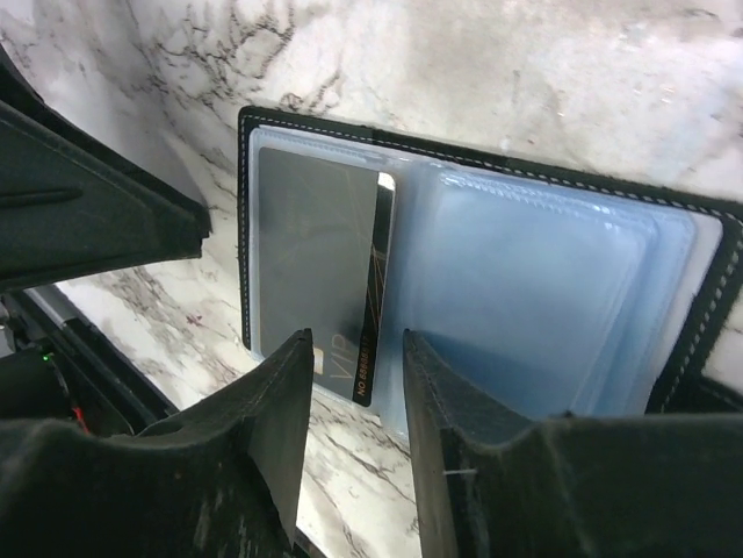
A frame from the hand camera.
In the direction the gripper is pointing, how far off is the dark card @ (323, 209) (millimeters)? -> 34 mm
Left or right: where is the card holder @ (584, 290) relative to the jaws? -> Right
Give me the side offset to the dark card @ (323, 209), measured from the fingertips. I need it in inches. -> 0.4 in left
